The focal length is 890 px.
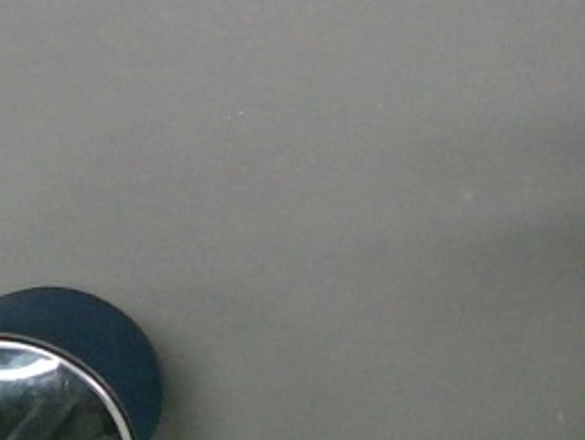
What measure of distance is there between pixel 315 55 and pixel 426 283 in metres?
0.181

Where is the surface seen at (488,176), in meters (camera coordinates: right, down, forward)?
(0.135, -0.030, 0.598)

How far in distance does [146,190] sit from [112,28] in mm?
115

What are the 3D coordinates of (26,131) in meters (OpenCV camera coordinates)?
(-0.181, -0.063, 0.630)

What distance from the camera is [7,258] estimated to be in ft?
2.190

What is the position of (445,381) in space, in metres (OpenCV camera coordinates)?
(0.113, 0.118, 0.658)

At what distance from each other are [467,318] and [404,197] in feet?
0.337

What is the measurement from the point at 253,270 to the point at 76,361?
0.430 ft

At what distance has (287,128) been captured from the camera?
605mm

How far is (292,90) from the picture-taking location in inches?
23.44

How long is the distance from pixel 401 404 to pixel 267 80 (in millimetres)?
261

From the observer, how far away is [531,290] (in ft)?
2.044

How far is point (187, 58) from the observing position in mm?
597

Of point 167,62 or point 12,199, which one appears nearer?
point 167,62

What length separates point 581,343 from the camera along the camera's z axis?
2.075 ft

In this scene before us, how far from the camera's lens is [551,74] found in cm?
56.8

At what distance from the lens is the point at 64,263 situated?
0.663 metres

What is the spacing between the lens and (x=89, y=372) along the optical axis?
1.977ft

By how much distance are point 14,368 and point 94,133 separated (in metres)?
0.163
